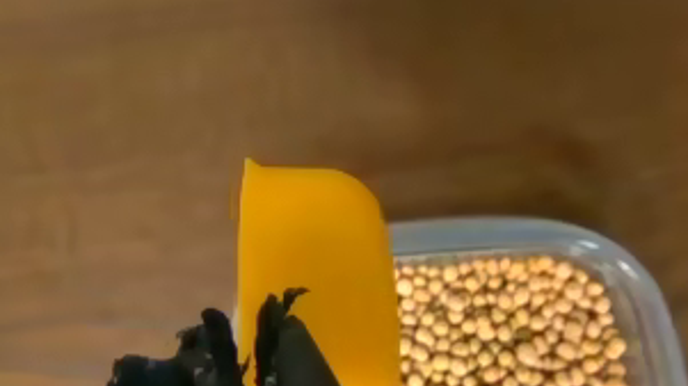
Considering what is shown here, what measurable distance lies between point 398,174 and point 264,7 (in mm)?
110

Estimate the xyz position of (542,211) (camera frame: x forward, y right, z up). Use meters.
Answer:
(0.366, 0.090, -0.007)

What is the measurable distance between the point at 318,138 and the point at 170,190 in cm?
7.9

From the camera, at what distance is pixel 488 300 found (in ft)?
1.032

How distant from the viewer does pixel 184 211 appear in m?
0.364

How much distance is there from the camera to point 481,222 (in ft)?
0.970

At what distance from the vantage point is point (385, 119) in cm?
37.1

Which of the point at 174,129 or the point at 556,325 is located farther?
the point at 174,129

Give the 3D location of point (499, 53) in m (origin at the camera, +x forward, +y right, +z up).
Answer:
(0.376, 0.075, 0.069)

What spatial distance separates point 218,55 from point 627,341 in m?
0.222

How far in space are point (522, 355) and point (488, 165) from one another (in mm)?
96

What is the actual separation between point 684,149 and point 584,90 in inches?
2.01

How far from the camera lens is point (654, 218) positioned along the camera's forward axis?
366 millimetres

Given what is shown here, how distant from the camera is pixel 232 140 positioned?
1.210 ft

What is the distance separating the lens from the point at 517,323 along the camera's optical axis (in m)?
0.313

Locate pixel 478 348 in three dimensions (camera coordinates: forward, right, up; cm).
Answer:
(31.1, 5.1, -6.0)

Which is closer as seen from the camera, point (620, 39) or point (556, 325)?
point (556, 325)

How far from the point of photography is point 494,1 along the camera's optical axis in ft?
1.245

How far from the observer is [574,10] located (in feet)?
1.243

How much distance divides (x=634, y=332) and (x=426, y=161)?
4.60 inches

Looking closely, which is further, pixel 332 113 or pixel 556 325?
pixel 332 113
